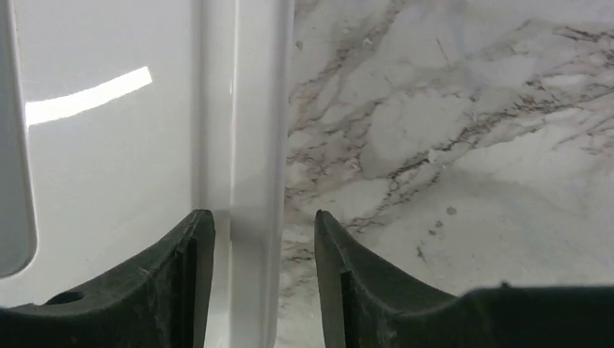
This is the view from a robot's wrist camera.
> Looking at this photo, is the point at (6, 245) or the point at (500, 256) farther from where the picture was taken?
The point at (500, 256) lies farther out.
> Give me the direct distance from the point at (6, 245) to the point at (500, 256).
Around 0.25 m.
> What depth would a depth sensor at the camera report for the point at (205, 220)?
Estimated at 0.14 m.
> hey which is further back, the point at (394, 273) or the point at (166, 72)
The point at (166, 72) is further.
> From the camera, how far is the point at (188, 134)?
Its depth is about 0.15 m.
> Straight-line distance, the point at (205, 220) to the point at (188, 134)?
Close to 0.04 m.
